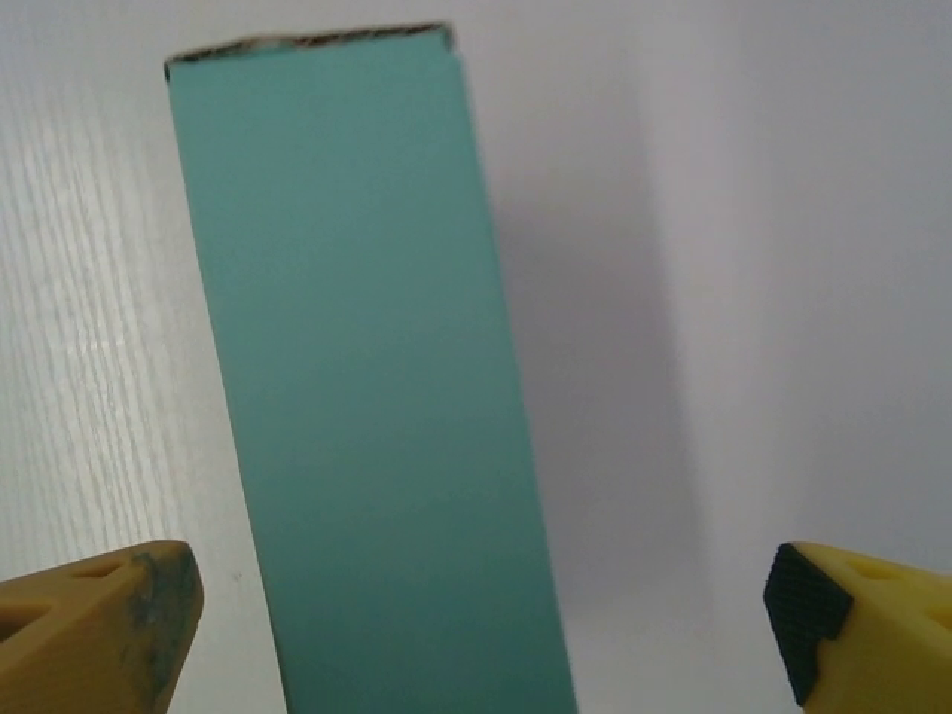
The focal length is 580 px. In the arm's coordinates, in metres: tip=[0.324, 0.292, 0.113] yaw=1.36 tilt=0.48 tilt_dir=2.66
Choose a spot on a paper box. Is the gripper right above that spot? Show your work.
Paper box: pixel (357, 387)
Where the gripper would land: (485, 576)
Gap right in the image ≈ -0.020 m
Gap up in the image ≈ 0.031 m
Image right, in the arm's axes = (cos(yaw), sin(yaw)) = (cos(1.36), sin(1.36)) = (0.209, 0.978)
Image up, in the arm's axes = (-sin(yaw), cos(yaw)) = (-0.978, 0.209)
Move = gap right · image right + gap up · image up = -0.020 · (0.209, 0.978) + 0.031 · (-0.978, 0.209) = (-0.034, -0.013) m
Goal = tip + move = (0.324, 0.292) + (-0.034, -0.013) = (0.290, 0.279) m
Length of the move = √((-0.034)² + (-0.013)²) = 0.036 m
Lined up (within 0.02 m)? 0.036 ≥ 0.02, so no
